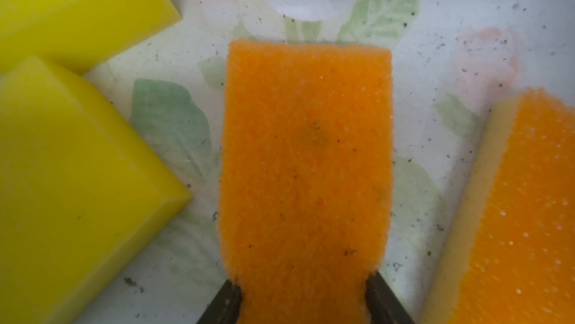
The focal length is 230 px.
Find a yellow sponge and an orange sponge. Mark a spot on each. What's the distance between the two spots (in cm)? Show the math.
Yellow sponge: at (82, 195), depth ≈ 7.8 cm
Orange sponge: at (305, 195), depth ≈ 8.5 cm
Offset across the image ≈ 7.4 cm
Depth offset = 8.5 - 7.8 = 0.7 cm
Total distance = √(offset across the image² + depth offset²) = √(7.4² + 0.7²) = 7.4 cm
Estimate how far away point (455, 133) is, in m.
0.116
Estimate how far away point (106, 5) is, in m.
0.089
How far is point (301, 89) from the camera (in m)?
0.090
